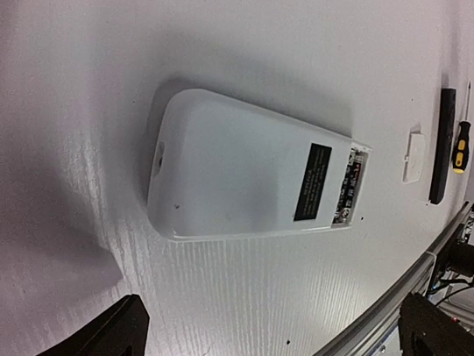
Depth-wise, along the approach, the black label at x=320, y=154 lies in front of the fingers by 6.8 centimeters.
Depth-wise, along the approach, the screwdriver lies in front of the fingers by 30.7 centimeters.
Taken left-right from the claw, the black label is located 2.3 centimeters right.
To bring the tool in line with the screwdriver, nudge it right.
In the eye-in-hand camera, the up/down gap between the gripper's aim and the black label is 3.1 centimeters up.
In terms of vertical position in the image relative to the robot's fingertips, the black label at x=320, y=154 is further up.
